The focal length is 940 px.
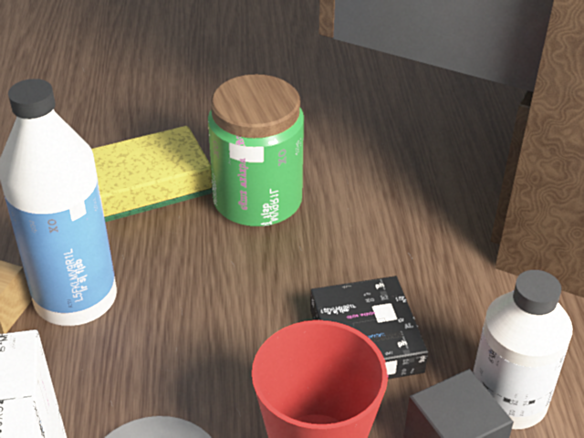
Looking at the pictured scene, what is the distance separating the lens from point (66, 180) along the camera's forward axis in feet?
2.194

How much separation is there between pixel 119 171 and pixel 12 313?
169mm

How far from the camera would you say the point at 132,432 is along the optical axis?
0.682 m

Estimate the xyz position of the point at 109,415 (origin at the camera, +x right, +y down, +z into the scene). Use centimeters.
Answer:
(-13.5, 14.6, 69.8)

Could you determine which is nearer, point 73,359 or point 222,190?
point 73,359

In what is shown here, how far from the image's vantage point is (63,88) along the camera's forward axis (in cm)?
100.7

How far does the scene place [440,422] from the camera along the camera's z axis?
63.5cm

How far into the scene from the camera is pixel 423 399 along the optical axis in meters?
0.649

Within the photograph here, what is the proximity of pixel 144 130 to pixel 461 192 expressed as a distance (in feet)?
1.060

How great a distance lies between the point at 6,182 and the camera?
671 mm

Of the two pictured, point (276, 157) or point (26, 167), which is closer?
point (26, 167)

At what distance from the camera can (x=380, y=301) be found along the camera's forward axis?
29.43 inches

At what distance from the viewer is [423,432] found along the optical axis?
25.59 inches

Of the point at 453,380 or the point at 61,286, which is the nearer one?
the point at 453,380

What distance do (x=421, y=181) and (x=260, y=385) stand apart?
0.342 metres

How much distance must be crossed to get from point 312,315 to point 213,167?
16.3 centimetres

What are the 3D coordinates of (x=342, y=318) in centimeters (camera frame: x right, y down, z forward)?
(4.0, 7.8, 73.4)

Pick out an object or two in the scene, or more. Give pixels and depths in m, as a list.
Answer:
- cup (318,381): 0.677 m
